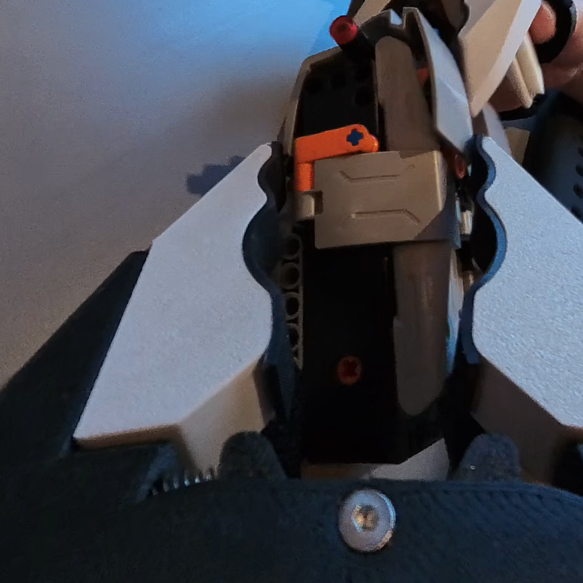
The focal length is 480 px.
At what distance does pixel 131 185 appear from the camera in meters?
0.168

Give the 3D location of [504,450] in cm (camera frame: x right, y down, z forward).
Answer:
(2.7, 1.9, 6.1)

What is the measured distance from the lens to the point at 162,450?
0.233 feet

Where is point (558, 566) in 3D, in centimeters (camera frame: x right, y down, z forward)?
(2.7, 2.6, 5.0)

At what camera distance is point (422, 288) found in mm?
110

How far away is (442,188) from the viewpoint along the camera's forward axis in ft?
0.361

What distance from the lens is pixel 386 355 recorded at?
0.116 meters

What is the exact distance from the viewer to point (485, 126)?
0.476 ft

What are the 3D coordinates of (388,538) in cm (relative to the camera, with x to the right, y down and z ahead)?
(1.1, 2.5, 5.5)

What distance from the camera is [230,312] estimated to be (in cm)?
8.5

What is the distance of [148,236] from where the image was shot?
0.541 feet

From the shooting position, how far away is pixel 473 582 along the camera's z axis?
0.165 feet
